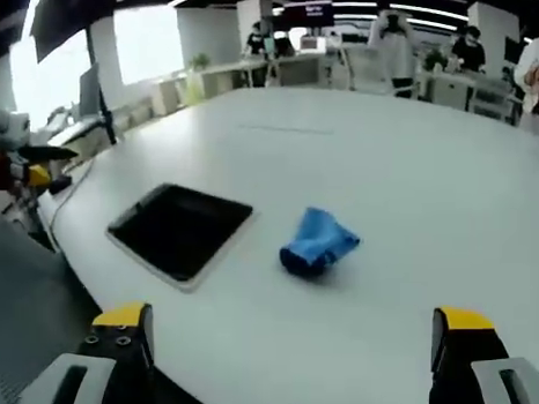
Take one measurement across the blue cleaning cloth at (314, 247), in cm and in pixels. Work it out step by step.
True span: about 7.7 cm
Edges: (294, 272), (336, 222)
Span in the image = sqrt((336 - 294)^2 + (272 - 222)^2) = 65 px
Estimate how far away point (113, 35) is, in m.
2.935
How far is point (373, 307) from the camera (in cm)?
21.9
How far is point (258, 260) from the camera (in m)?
0.286
